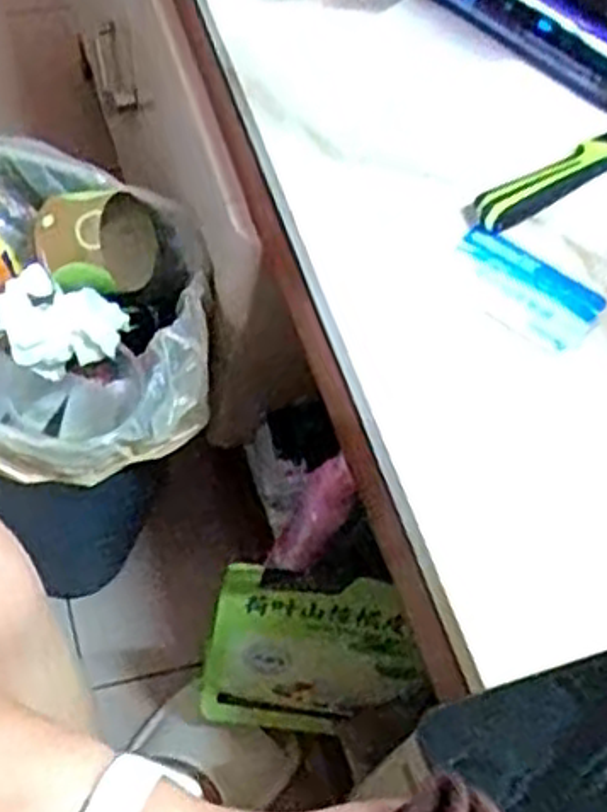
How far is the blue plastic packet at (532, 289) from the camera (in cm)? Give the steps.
Opposite edges: (458, 246), (593, 329)
True size ≈ 8.6 cm
Size in the image = √((593 - 458)² + (329 - 246)²) = 158 px
Focal length ≈ 980 px
Depth = focal length · true size / size in the image = 980 · 8.6 / 158 = 53.3 cm
